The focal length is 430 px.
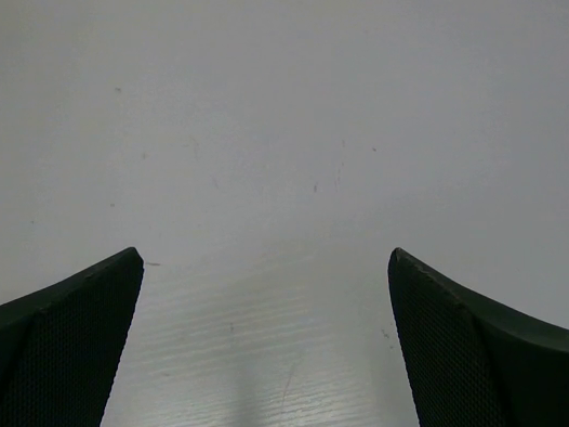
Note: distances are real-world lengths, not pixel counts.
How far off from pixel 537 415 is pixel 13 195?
1.079ft

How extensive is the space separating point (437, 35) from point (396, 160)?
0.426 feet

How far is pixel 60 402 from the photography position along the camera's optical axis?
3.81 inches

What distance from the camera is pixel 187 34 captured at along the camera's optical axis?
0.368 metres

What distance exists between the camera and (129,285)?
5.50 inches

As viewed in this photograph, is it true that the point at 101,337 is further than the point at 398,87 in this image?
No

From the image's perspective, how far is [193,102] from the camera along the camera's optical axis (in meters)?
0.324

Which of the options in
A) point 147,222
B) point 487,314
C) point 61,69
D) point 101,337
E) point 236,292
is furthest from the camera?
point 61,69

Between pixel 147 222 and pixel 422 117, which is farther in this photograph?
pixel 422 117

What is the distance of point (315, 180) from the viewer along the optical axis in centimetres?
27.6

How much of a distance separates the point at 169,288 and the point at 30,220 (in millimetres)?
117

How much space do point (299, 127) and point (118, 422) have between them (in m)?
0.210

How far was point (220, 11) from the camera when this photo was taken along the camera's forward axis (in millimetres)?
380

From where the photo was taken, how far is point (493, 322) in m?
0.085

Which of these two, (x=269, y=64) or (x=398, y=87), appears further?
(x=269, y=64)

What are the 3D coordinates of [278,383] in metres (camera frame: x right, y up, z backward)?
(-0.003, -0.086, -0.217)

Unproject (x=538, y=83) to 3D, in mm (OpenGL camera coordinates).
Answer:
(179, 91, -298)

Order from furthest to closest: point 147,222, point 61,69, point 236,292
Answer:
point 61,69 > point 147,222 > point 236,292

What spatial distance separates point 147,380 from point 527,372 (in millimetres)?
201

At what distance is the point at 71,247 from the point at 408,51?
0.923 ft

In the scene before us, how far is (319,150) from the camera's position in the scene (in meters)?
0.288

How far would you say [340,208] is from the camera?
0.264m

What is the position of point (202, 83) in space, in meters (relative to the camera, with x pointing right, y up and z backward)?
(-0.065, 0.102, -0.334)
